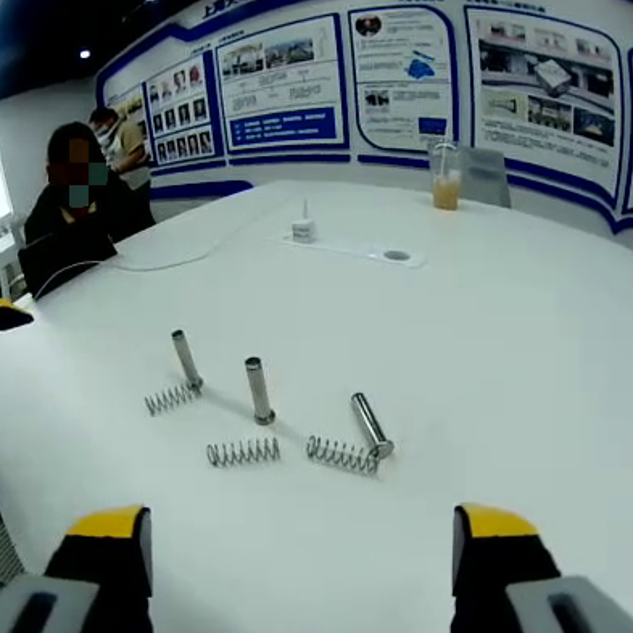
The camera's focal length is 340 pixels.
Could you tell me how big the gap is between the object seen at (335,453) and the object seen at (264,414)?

3.8 cm.

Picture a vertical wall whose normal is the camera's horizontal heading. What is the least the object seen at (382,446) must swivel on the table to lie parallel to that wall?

73°.

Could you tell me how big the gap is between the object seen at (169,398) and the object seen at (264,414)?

6.4 cm.

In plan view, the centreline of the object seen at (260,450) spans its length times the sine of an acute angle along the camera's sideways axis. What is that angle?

82°.

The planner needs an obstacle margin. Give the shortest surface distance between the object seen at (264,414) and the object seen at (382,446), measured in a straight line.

6.2 cm.

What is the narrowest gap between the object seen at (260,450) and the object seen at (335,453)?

1.9 cm.

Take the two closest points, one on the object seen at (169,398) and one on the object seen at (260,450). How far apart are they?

6.5 cm.

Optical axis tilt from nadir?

58°.

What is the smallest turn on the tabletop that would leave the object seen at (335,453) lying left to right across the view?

20°.

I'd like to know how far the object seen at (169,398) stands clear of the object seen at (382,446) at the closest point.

13.5 cm.

